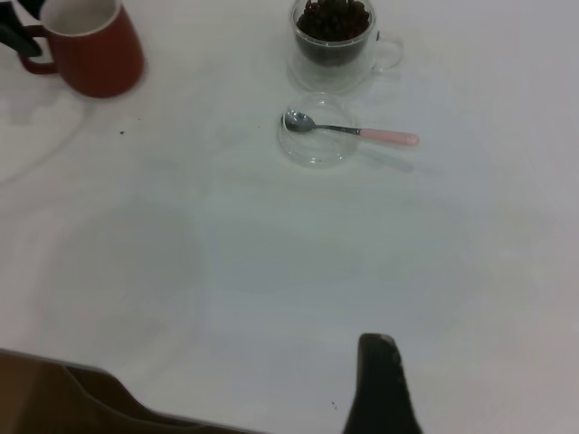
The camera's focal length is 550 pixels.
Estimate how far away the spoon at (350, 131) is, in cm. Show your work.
Physical span ≈ 14.2 cm
Endpoints: (284, 119), (414, 144)
Apparent span = √((414 − 284)² + (144 − 119)²) = 132 px
Depth = focal length × physical span / apparent span = 550 × 14.2 / 132 = 59.2 cm
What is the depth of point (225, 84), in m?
0.64
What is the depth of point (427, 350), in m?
0.48
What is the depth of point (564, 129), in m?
0.58
